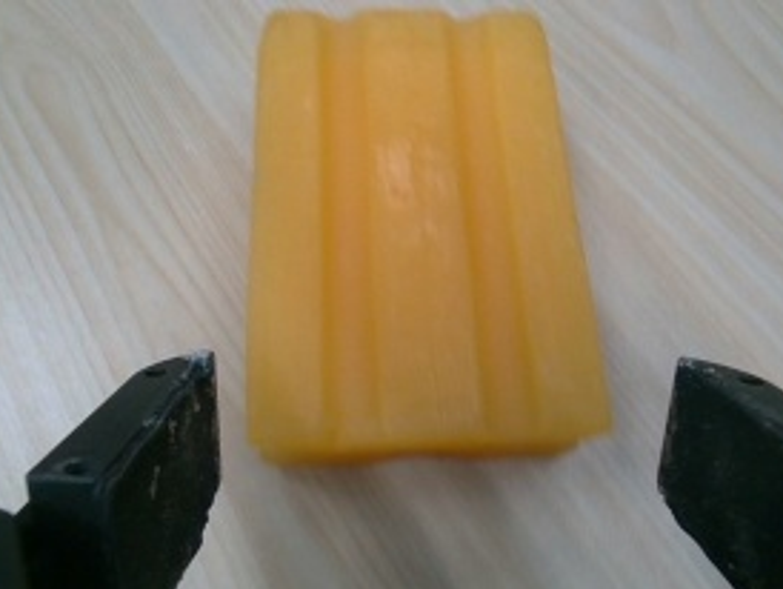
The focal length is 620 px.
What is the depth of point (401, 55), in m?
0.148
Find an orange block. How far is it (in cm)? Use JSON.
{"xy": [424, 350], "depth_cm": 12.7}
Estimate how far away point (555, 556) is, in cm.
14.6
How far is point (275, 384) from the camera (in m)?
0.123
